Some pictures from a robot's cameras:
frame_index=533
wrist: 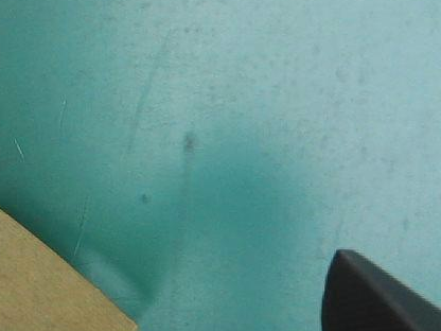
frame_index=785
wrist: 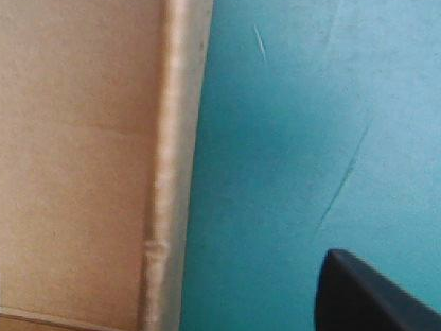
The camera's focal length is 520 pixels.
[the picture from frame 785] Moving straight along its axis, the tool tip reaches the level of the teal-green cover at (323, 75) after 6.9 cm.
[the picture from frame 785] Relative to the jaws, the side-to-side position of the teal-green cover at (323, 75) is 5.6 cm to the right.
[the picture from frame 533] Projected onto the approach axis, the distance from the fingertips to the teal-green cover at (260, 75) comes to 16.2 cm.
